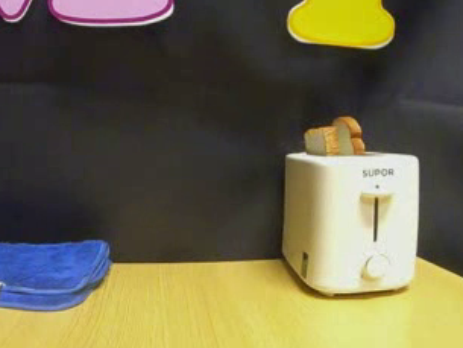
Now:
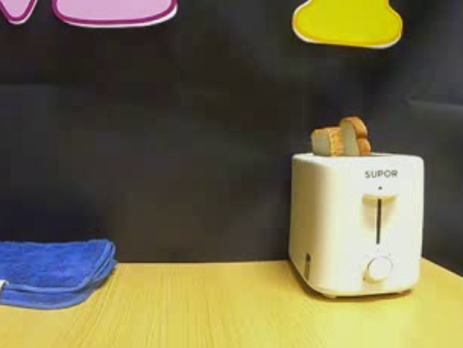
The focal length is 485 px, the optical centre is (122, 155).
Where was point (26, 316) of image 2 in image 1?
[24, 318]
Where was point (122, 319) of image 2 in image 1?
[121, 320]
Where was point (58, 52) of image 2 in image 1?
[54, 51]
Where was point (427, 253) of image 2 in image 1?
[422, 250]
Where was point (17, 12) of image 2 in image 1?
[12, 10]
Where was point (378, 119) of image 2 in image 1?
[371, 118]
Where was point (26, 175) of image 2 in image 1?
[19, 175]
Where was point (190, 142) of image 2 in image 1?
[185, 141]
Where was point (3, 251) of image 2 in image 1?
out of view
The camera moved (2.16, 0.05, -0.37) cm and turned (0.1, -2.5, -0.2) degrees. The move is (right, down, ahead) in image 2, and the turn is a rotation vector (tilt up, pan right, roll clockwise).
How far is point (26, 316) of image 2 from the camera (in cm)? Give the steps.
Match in image 1: (24, 318)
Lens distortion: too large to triangulate
Depth ≈ 47.4 cm
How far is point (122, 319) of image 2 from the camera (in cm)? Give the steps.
Match in image 1: (121, 320)
Lens distortion: too large to triangulate
Depth ≈ 46.3 cm
